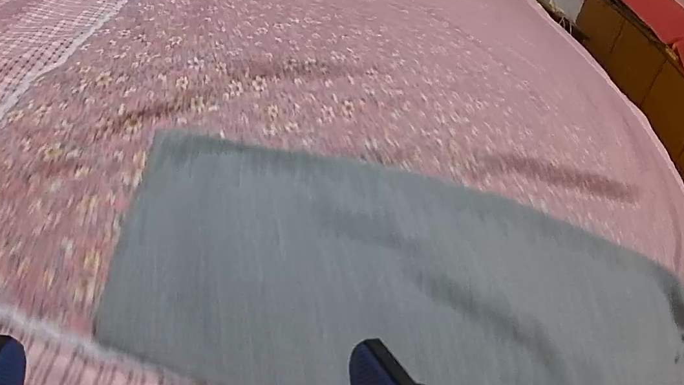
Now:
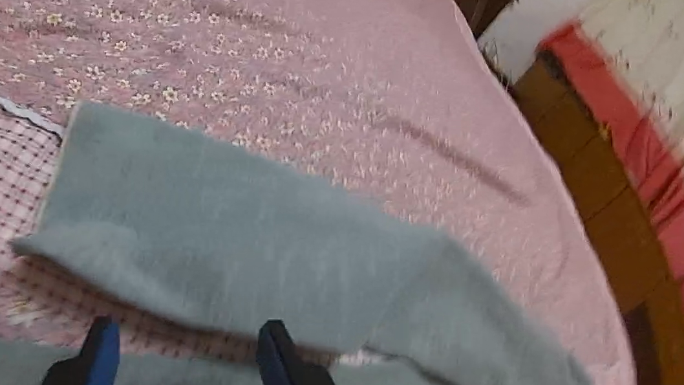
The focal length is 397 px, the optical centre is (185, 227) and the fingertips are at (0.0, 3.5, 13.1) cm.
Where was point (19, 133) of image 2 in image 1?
[36, 356]
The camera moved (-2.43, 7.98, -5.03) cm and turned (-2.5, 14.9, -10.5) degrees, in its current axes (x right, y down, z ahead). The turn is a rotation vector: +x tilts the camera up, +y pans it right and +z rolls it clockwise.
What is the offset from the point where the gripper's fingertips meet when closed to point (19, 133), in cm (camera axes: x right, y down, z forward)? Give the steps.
Match in image 1: (36, 356)
Lens distortion: too large to triangulate
Depth by eye: about 18.6 cm
Right of the camera: about -8.5 cm
Down from the camera: about -4.8 cm
From the fingertips = (right, down, depth) - fingertips = (-8.5, -4.8, 18.6) - (0.0, 3.5, 13.1) = (-8.5, -8.3, 5.5) cm
Would the fingertips close on that exact spot? no
